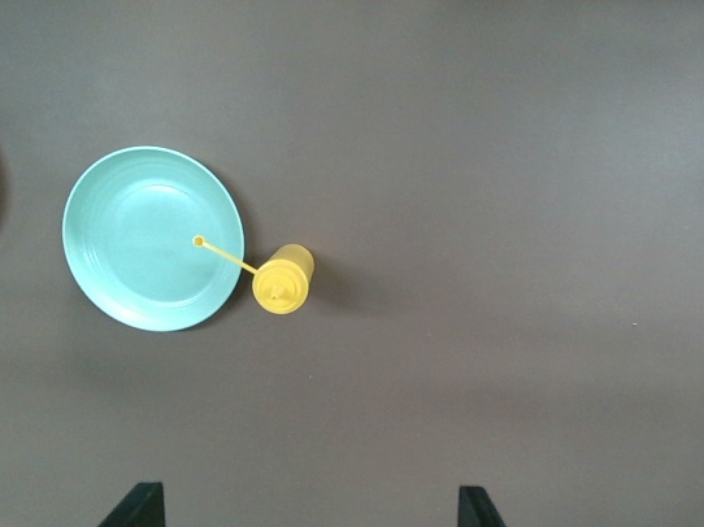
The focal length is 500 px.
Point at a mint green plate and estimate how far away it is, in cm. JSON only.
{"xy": [139, 207], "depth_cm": 55.0}
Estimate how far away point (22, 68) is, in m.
0.527
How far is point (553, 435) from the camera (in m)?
0.607
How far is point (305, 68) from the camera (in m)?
0.520
